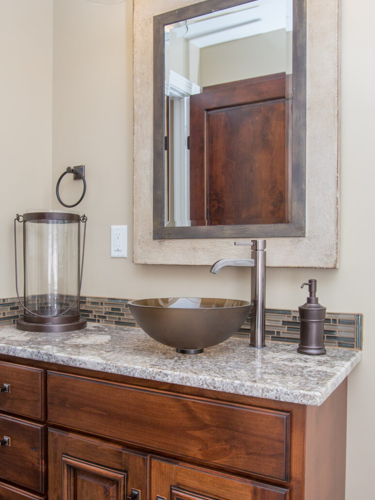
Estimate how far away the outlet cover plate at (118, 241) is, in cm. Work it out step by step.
Endpoints: (119, 225), (118, 257)
Actual span ≈ 12.9 cm
Span in the image = √((119 − 118)² + (257 − 225)²) = 32 px
Focal length ≈ 460 px
Distance from the camera = focal length × actual span / span in the image = 460 × 12.9 / 32 = 185.4 cm
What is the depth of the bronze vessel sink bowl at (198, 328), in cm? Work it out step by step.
Endpoints: (129, 309), (251, 309)
Actual span ≈ 31.9 cm
Span in the image = 251 − 129 = 122 px
Distance from the camera = focal length × actual span / span in the image = 460 × 31.9 / 122 = 120.3 cm
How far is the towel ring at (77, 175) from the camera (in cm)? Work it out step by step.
Endpoints: (71, 166), (71, 208)
Actual span ≈ 17.8 cm
Span in the image = 208 − 166 = 42 px
Distance from the camera = focal length × actual span / span in the image = 460 × 17.8 / 42 = 195.0 cm
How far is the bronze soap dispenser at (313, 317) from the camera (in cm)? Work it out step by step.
Endpoints: (312, 279), (311, 354)
Actual span ≈ 21.5 cm
Span in the image = √((312 − 311)² + (354 − 279)²) = 75 px
Distance from the camera = focal length × actual span / span in the image = 460 × 21.5 / 75 = 131.9 cm
